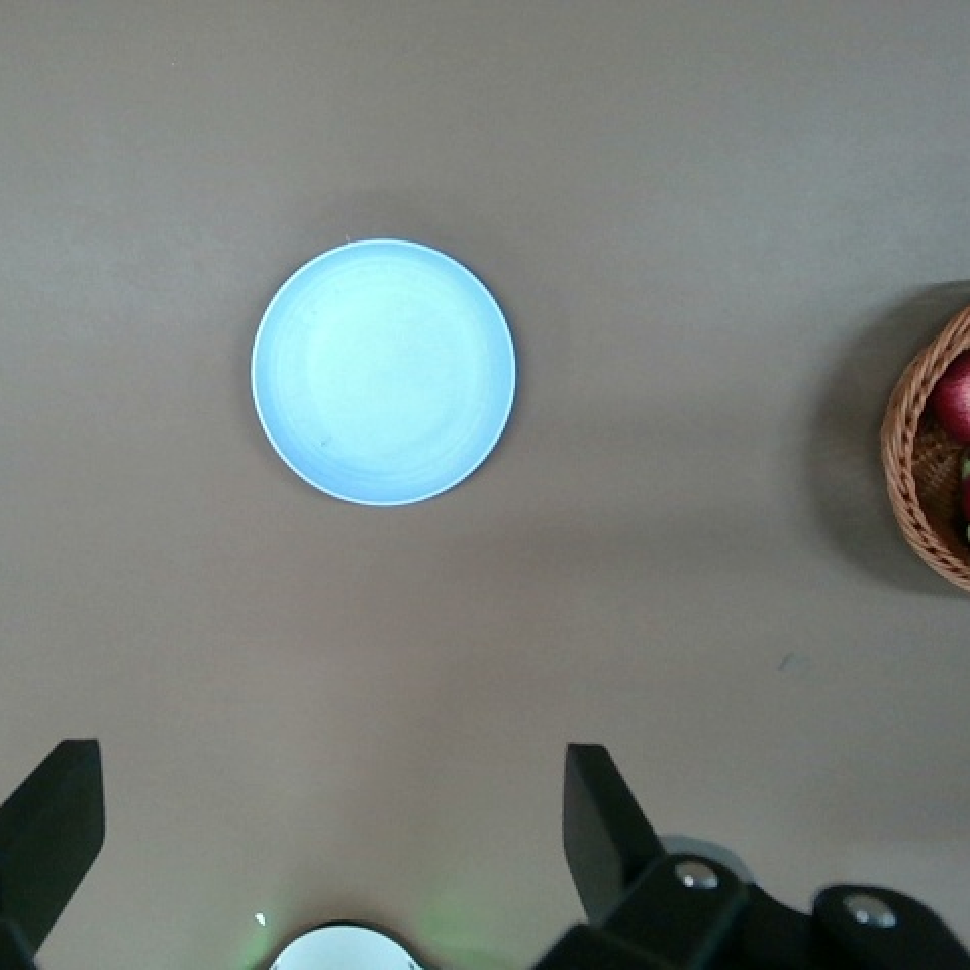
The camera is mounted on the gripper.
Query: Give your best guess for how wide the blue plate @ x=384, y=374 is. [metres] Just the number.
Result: 0.199
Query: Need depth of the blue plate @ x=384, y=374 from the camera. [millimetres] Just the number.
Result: 608
